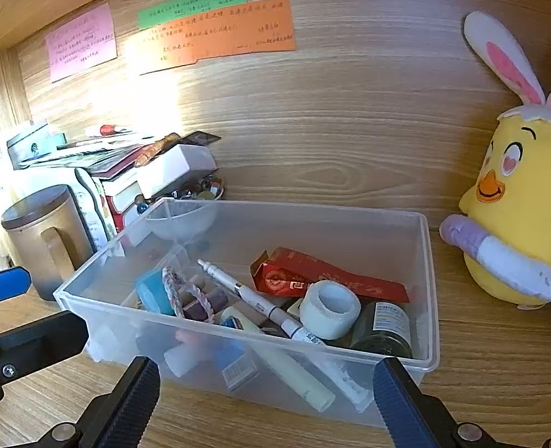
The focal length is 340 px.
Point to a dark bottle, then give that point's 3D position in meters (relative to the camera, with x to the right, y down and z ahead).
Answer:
(387, 329), at (0.067, 0.061, 0.188)

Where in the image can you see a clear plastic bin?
(432, 296)

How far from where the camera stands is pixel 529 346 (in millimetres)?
212

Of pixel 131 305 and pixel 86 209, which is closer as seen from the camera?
pixel 131 305

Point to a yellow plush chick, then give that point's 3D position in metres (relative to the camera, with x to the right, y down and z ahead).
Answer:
[541,224], at (0.195, -0.008, 0.195)

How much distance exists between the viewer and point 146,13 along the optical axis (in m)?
0.35

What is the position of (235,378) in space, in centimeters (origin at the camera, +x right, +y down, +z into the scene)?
(-2.5, 9.5, 19.5)

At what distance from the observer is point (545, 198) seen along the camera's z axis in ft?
0.63

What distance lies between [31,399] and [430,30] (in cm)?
51.3

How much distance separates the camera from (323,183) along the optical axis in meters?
0.41

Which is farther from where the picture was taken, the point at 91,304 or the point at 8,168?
the point at 8,168

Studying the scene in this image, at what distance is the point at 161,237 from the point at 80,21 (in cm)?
35.4

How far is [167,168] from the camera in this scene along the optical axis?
36.8cm

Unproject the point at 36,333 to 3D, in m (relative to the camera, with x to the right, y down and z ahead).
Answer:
(-0.088, 0.037, 0.098)

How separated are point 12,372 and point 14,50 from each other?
1.975ft

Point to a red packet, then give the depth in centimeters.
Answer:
(296, 269), 27.6 centimeters

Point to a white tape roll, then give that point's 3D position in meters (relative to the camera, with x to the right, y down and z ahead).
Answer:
[330,309], at (0.039, 0.059, 0.233)

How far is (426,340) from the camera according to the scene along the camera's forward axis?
6.17 inches

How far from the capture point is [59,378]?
0.23 meters

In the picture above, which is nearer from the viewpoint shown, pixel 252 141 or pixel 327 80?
pixel 327 80

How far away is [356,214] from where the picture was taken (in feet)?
0.93

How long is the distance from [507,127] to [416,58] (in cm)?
12.2

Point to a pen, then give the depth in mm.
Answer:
[254,296], 271 mm
